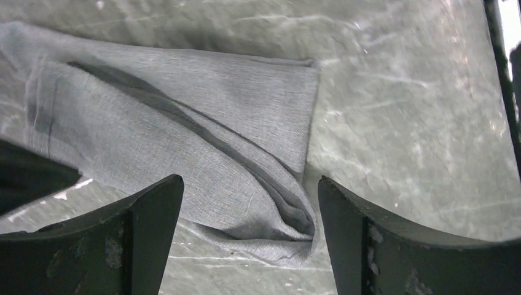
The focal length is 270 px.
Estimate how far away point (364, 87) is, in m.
0.181
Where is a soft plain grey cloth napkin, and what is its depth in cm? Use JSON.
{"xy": [144, 113], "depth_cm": 21.1}
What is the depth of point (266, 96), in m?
0.200
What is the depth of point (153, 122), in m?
0.213
